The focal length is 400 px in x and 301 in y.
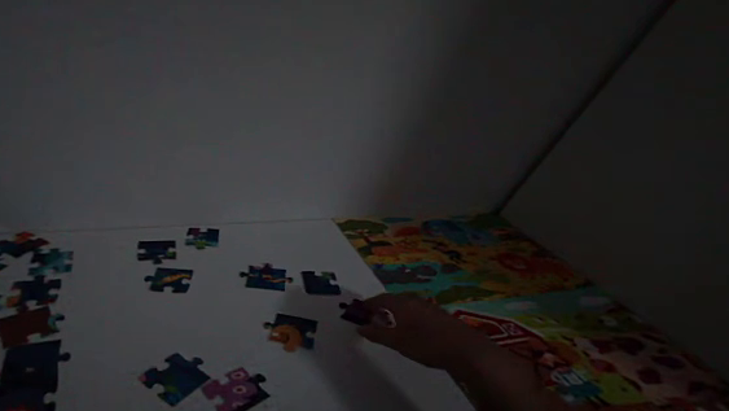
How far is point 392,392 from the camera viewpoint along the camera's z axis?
0.37m

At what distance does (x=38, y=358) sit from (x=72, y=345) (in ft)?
0.10

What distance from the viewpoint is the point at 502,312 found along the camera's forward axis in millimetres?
534

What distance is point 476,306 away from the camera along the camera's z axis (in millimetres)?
532

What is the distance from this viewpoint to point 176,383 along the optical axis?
1.021ft

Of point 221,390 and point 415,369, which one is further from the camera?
point 415,369

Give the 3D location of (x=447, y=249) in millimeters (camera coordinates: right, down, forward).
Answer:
(117, 90, 645)

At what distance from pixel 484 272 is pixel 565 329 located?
126 millimetres

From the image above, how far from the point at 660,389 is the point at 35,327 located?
0.65 m

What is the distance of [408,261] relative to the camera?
0.58 meters

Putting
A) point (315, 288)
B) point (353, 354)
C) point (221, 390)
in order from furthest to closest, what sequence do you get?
point (315, 288) > point (353, 354) > point (221, 390)

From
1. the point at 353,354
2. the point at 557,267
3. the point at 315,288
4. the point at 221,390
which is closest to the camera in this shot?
the point at 221,390

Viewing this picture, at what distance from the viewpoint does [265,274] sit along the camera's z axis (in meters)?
0.48

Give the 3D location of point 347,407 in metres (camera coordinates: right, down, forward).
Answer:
(-0.015, 0.238, 0.341)

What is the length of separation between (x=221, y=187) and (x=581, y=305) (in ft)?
1.73

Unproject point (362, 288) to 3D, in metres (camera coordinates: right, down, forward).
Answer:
(-0.005, 0.138, 0.503)

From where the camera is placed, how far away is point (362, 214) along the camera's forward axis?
67.3 centimetres

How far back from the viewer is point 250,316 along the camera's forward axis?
1.341 ft

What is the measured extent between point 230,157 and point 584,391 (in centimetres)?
54.4

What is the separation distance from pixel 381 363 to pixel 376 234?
27.7 centimetres

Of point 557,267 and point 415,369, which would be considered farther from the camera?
point 557,267

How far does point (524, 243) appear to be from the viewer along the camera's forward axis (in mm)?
737
